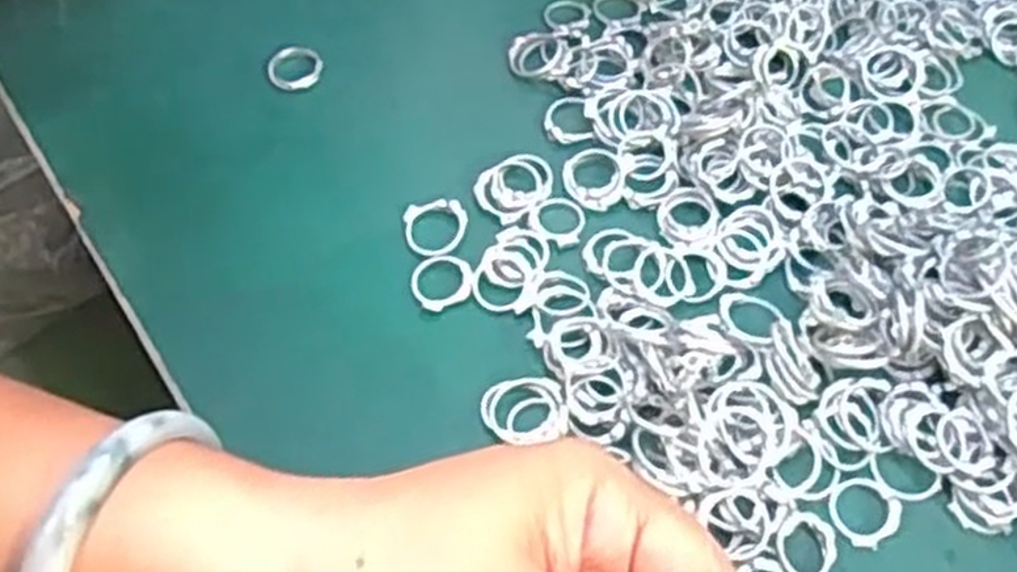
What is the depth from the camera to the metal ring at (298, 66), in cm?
40.5
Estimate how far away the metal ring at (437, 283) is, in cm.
34.4
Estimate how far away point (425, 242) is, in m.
0.356
